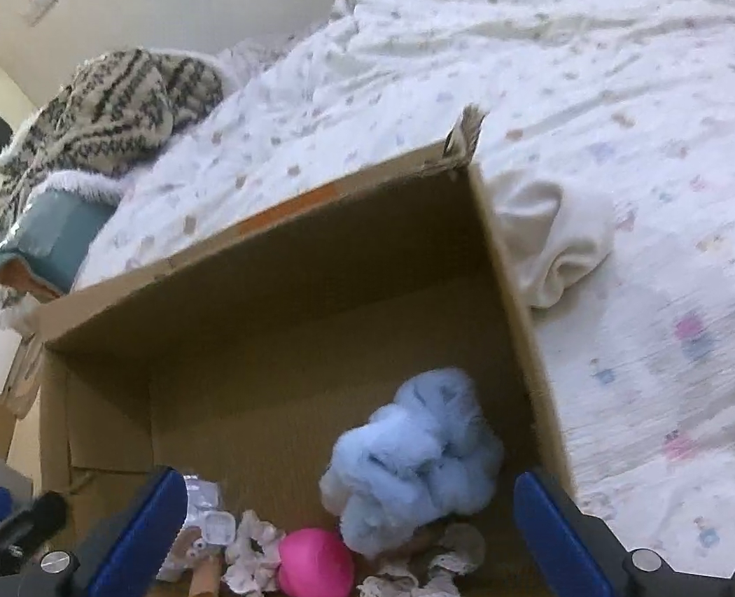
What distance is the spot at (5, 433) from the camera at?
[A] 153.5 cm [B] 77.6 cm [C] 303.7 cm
[A] 153.5 cm
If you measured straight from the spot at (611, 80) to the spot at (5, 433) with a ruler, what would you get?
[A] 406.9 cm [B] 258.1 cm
[B] 258.1 cm
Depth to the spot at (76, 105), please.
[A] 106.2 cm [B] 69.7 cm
[B] 69.7 cm
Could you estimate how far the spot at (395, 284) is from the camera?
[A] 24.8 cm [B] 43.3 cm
[A] 24.8 cm
